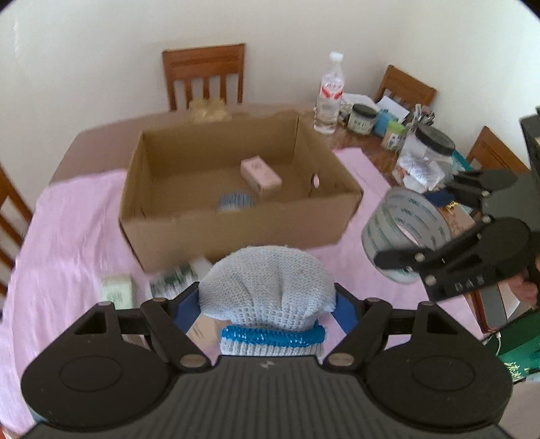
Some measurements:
**whats closer to the camera the spot at x=380, y=82 or the pink carton at pixel x=261, y=176
Reply in plain English.**
That's the pink carton at pixel x=261, y=176.

**depth of the spot at x=416, y=250
Measure in m. Reply in plain English.**
That's 0.171 m.

**Work out how far the spot at x=255, y=313 is from the camera's viewpoint. Measure in m. Reply in plain English.**
Maybe 0.116 m.

**what depth is the spot at x=135, y=184 at
Measure in m. Reply in plain English.**
It's 0.303 m away.

**How far is the spot at x=92, y=247 from me, looking through this camera, in m? Reply in plain English.**
Depth: 0.319 m.

